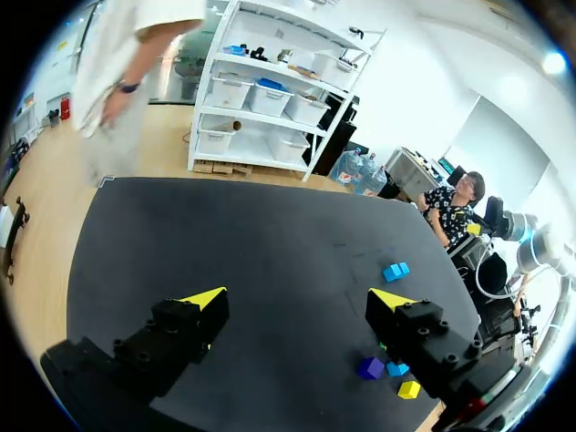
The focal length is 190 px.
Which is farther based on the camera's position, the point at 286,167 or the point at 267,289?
the point at 286,167

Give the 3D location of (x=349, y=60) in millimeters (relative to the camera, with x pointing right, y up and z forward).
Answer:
(448, 1192, 1050)

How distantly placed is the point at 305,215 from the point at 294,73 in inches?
48.25

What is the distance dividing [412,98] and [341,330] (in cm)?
278.1

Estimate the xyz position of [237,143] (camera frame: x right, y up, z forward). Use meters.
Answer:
(-0.457, 0.649, 1.597)

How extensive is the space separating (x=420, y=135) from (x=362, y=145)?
107.8 centimetres

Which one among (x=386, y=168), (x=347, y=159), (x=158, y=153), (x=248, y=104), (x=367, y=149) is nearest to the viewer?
(x=248, y=104)

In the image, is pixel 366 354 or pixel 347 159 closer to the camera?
pixel 366 354

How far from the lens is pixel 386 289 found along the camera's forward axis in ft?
1.219

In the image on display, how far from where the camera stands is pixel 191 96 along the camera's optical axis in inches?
85.69

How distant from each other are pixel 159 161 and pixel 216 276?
1570 millimetres

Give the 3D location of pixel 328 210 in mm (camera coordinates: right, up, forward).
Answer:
(104, 15, 484)

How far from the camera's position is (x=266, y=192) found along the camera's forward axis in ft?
1.429

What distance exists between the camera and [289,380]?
0.192 m

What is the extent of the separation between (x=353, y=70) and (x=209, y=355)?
1.678 meters

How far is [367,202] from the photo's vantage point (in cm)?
60.4

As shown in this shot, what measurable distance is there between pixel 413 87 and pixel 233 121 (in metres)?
2.261

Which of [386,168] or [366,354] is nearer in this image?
[366,354]

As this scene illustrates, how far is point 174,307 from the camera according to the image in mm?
68

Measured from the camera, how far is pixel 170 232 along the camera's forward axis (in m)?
0.274

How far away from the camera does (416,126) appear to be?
83.31 inches

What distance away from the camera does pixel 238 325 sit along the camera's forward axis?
22.7 cm

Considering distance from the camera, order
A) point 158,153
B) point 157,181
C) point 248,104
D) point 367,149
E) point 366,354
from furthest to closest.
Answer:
1. point 367,149
2. point 158,153
3. point 248,104
4. point 157,181
5. point 366,354
